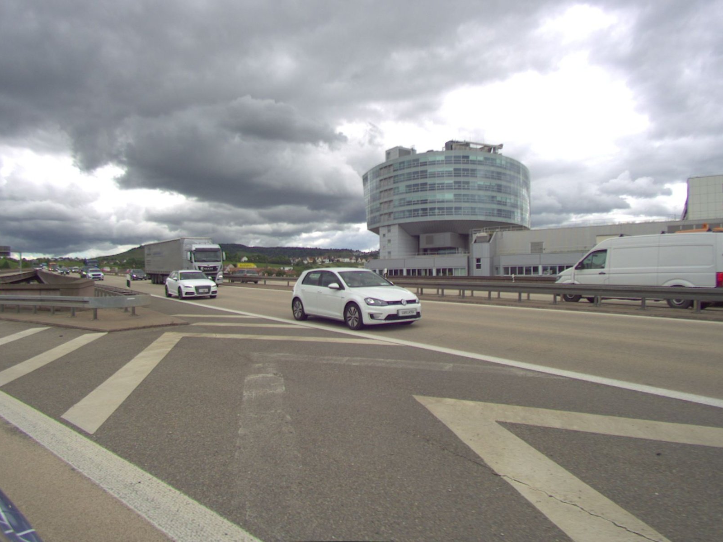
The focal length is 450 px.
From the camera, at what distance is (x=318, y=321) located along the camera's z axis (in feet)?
37.8

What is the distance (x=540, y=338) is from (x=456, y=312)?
582 centimetres

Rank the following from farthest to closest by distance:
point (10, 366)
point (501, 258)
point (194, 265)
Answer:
point (501, 258) > point (194, 265) > point (10, 366)

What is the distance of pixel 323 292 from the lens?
1156 cm

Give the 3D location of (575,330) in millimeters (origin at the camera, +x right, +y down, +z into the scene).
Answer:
(4812, 1302, 10318)

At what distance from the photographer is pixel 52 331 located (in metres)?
12.4

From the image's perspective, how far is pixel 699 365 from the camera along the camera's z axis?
659 cm

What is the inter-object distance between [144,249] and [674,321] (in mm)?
46178

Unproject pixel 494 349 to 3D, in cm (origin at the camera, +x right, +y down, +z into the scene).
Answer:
(238, 137, 819)

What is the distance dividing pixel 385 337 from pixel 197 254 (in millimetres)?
29319

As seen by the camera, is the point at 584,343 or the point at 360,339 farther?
the point at 360,339

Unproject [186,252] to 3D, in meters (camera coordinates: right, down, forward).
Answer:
(-13.93, -1.42, 35.35)

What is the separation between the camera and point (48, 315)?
1641 cm

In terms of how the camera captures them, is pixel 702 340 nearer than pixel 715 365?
No

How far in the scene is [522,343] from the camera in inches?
343

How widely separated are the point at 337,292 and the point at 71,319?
8.66 meters

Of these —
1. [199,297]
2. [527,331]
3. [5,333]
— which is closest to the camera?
[527,331]

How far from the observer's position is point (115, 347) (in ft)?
31.6

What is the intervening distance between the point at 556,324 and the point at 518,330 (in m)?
1.79

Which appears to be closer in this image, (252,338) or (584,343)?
(584,343)

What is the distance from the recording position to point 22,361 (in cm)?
825

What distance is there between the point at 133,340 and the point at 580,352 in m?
9.51

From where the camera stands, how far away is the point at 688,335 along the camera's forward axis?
9.22 meters
